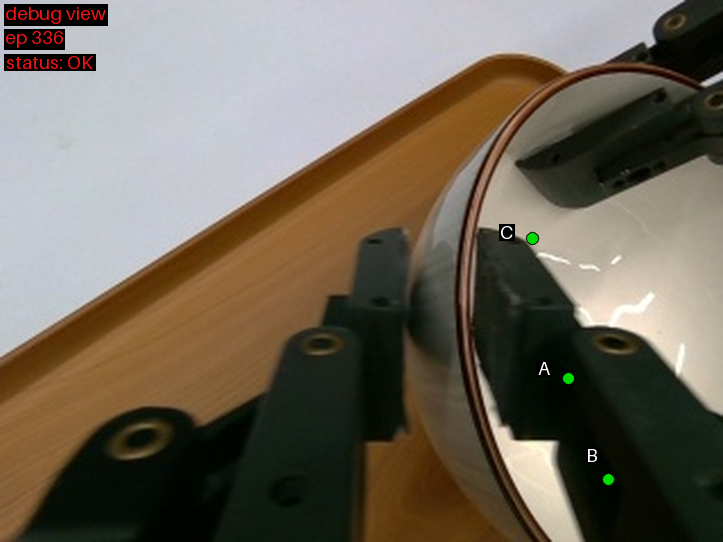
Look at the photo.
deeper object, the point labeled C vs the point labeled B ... point labeled C
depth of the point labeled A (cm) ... 6.8
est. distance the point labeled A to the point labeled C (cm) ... 8.8
